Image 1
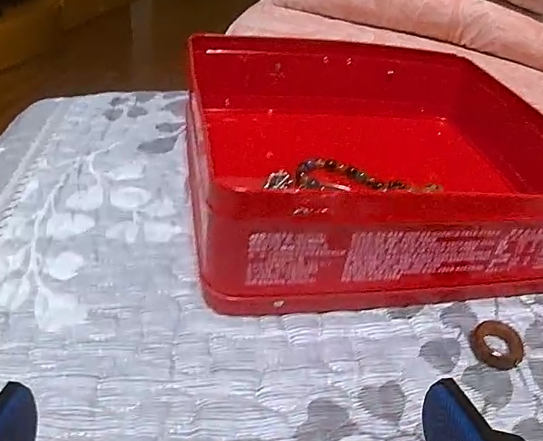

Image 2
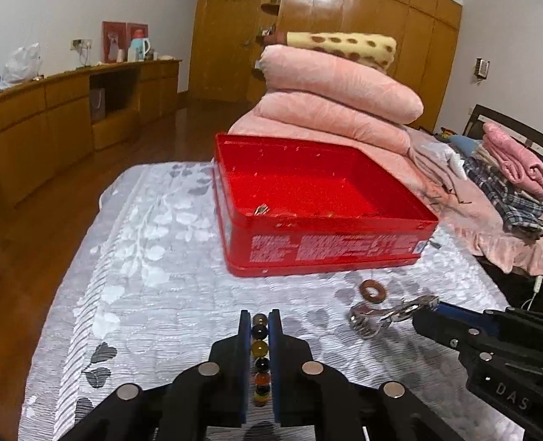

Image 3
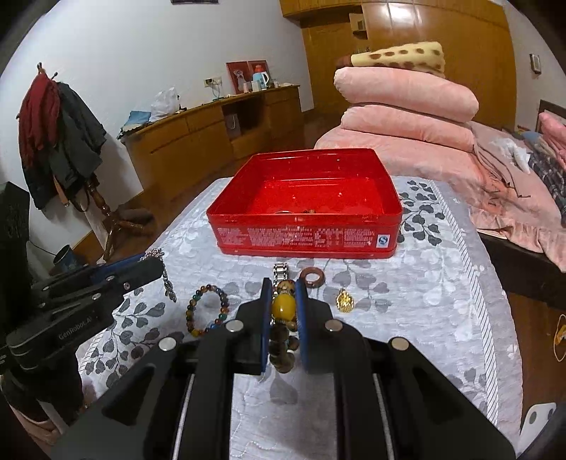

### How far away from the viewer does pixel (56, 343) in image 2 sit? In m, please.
0.138 metres

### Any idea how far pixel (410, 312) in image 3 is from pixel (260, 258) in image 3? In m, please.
0.202 metres

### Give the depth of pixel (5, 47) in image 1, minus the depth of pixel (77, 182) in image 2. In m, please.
0.391 metres

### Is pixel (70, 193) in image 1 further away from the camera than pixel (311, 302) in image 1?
yes

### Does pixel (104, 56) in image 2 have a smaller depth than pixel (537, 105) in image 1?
no

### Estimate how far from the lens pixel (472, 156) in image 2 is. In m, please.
1.106 metres

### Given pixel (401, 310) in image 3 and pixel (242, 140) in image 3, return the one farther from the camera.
pixel (242, 140) in image 3

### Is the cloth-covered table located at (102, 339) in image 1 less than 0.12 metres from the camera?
no

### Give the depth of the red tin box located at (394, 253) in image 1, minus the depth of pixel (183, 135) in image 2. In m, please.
-1.811 metres

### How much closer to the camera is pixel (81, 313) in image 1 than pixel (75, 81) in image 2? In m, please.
0.893 metres

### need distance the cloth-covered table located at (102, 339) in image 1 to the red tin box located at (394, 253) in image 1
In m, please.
0.135 metres

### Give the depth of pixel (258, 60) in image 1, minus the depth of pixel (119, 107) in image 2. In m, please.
-1.479 metres

